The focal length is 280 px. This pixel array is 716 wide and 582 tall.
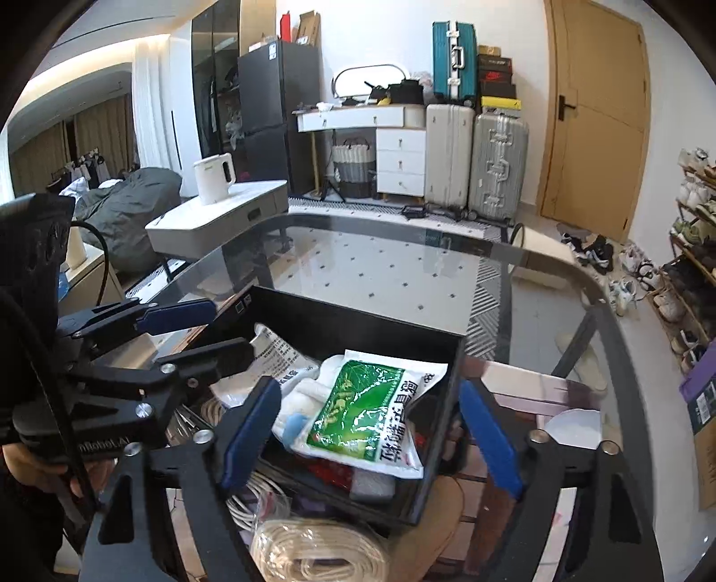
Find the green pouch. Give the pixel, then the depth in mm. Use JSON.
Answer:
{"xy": [363, 408], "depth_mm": 146}

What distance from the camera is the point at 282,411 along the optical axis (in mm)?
162

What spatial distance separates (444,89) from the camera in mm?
1245

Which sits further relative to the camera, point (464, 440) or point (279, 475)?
point (464, 440)

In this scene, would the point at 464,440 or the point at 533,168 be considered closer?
the point at 464,440

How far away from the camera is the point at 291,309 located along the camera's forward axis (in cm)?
20.9

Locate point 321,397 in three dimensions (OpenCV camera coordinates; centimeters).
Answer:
(-3.2, 5.5, 16.6)

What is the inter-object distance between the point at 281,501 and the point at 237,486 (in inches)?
4.29

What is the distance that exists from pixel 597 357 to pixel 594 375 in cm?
3.4

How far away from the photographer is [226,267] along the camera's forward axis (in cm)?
40.5

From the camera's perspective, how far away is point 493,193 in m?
1.496

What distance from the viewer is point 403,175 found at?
1.718 m

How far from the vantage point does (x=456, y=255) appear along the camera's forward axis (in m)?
0.420

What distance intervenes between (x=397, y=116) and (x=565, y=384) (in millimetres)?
1807

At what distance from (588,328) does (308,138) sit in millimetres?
2346

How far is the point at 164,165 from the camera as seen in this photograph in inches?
92.06

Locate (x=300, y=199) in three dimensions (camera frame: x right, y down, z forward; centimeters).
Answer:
(-59.7, -92.7, 211.5)

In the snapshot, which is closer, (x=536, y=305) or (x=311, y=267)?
(x=536, y=305)
